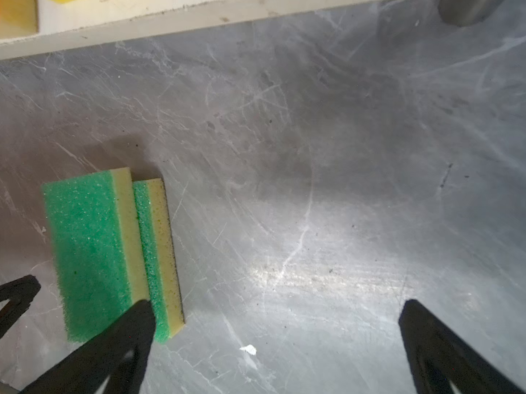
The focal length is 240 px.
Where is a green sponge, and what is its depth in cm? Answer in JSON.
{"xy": [90, 206], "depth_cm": 16.8}
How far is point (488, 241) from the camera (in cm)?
12.5
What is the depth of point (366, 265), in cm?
14.7
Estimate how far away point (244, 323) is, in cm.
18.0
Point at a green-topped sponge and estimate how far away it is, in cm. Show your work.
Location: (149, 191)
Endpoints: (148, 180), (170, 336)
Apparent size = √((170 - 148)² + (336 - 180)²) = 158 px
Actual size ≈ 11.3 cm
Distance = focal length · actual size / apparent size = 240 · 11.3 / 158 = 17.2 cm
